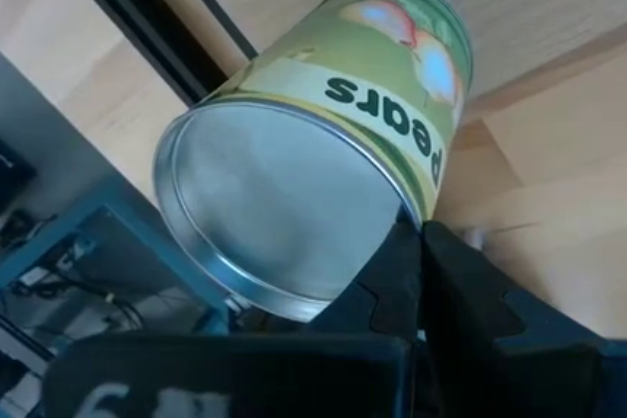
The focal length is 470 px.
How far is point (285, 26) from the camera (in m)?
0.193
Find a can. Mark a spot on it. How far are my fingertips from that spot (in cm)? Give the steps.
Where the fingertips would meet: pixel (416, 243), depth ≈ 11.0 cm
Can: pixel (302, 156), depth ≈ 12.1 cm
Ahead = object depth − fingertip depth = 12.1 − 11.0 = 1.1 cm
Right of the fingertips ≈ -2.8 cm
Down from the fingertips ≈ -2.0 cm
Total distance = √(ahead² + right² + down²) = √(1.1² + (-2.8)² + (-2.0)²) = 3.6 cm
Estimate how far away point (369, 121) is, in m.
0.106
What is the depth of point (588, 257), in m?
0.277
